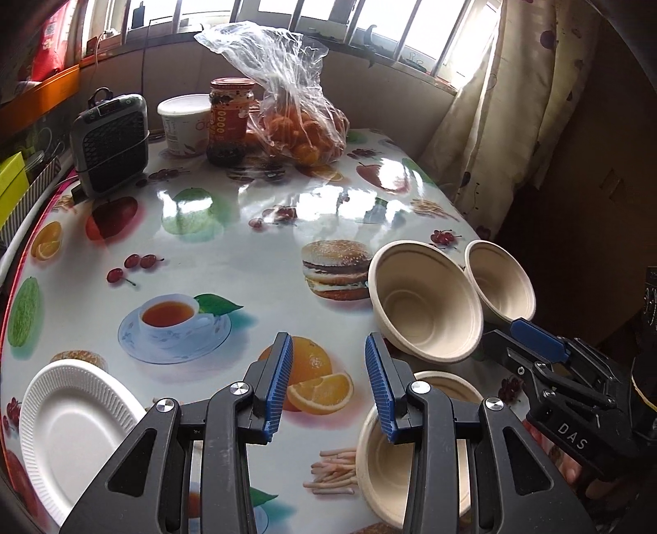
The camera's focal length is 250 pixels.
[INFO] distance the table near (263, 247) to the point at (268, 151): 195 millimeters
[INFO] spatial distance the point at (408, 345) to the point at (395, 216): 241 millimeters
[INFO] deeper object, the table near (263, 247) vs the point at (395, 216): the point at (395, 216)
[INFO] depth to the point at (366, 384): 205 millimeters
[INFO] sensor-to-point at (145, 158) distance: 270 millimeters
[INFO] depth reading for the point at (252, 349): 200 millimeters
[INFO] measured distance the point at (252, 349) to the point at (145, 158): 319 millimeters
